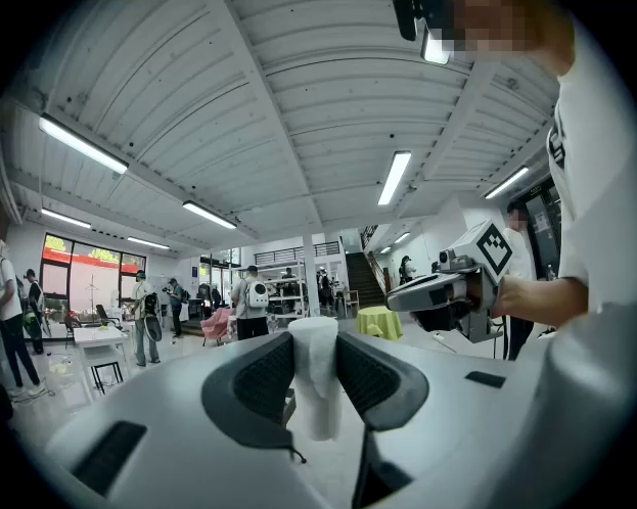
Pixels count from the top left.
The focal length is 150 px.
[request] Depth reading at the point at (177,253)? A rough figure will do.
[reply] ~4.3 metres.
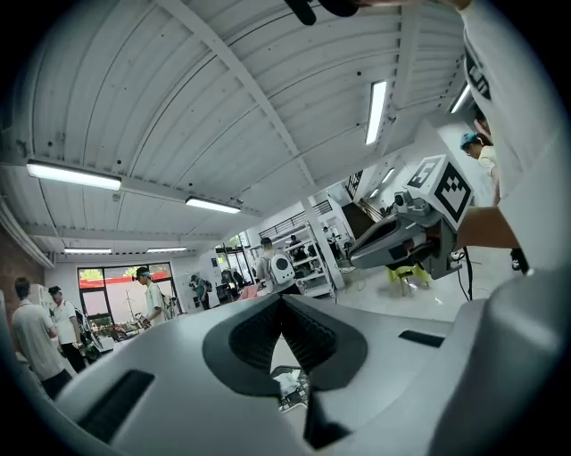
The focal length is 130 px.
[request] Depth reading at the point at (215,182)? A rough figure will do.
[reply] ~2.2 metres.
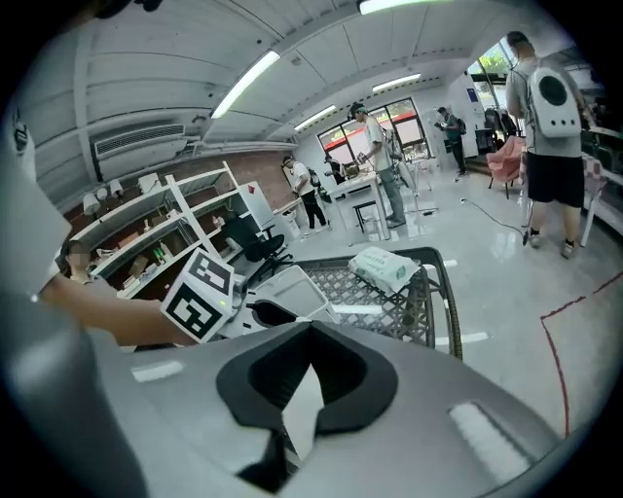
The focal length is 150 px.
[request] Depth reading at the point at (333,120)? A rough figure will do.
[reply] ~3.7 metres.
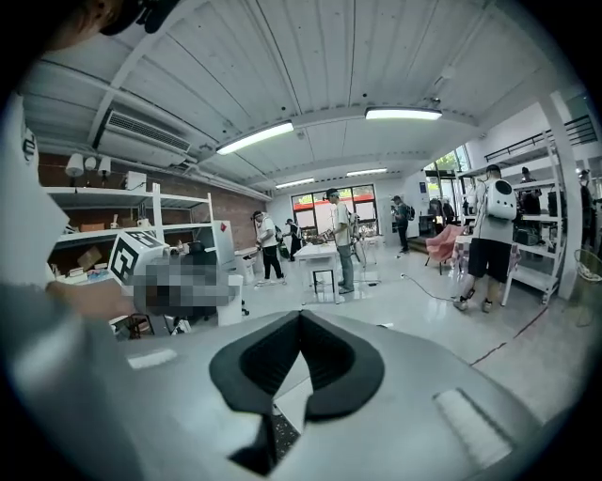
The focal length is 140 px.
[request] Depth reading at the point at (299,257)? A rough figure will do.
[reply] ~1.9 metres.
